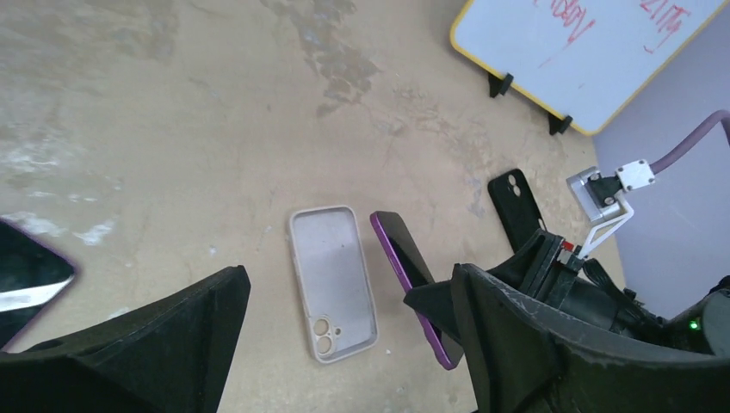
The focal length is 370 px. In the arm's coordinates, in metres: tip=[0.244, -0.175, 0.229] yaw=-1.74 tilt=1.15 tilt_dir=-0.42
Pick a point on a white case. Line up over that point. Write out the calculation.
White case: at (328, 257)
Spot straight below the gripper: (240, 290)
Gap right in the picture ≈ 0.086 m
Gap up in the picture ≈ 0.036 m
Picture right, in the arm's axes = (cos(yaw), sin(yaw)) = (cos(-1.74), sin(-1.74)) = (-0.168, -0.986)
Picture up, in the arm's axes = (-sin(yaw), cos(yaw)) = (0.986, -0.168)
Move = gap right * picture right + gap up * picture up = 0.086 * (-0.168, -0.986) + 0.036 * (0.986, -0.168) = (0.021, -0.091) m
New position = tip + move = (0.244, -0.175) + (0.021, -0.091) = (0.265, -0.266) m
Distance to move = sqrt(0.021^2 + (-0.091)^2) = 0.093 m
Lined up already (within 0.02 m)? 0.093 >= 0.02, so no
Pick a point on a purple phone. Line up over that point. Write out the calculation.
Purple phone: at (388, 225)
Spot straight below the gripper: (240, 290)
Gap right in the picture ≈ 0.108 m
Gap up in the picture ≈ 0.057 m
Picture right, in the arm's axes = (cos(yaw), sin(yaw)) = (cos(-1.74), sin(-1.74)) = (-0.168, -0.986)
Picture up, in the arm's axes = (-sin(yaw), cos(yaw)) = (0.986, -0.168)
Move = gap right * picture right + gap up * picture up = 0.108 * (-0.168, -0.986) + 0.057 * (0.986, -0.168) = (0.038, -0.116) m
New position = tip + move = (0.244, -0.175) + (0.038, -0.116) = (0.282, -0.291) m
Distance to move = sqrt(0.038^2 + (-0.116)^2) = 0.122 m
Lined up already (within 0.02 m)? 0.122 >= 0.02, so no
